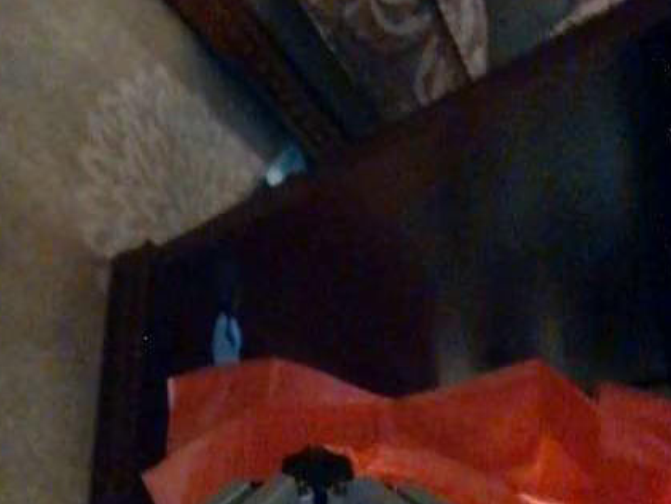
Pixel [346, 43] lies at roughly 32.4 inches from the camera.
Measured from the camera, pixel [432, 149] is 20.4 inches away.
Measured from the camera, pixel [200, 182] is 34.9 inches away.
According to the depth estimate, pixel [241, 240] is 24.2 inches from the camera.
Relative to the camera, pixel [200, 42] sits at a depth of 37.5 inches.
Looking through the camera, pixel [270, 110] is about 43.7 inches away.
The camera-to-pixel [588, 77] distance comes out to 18.4 inches.
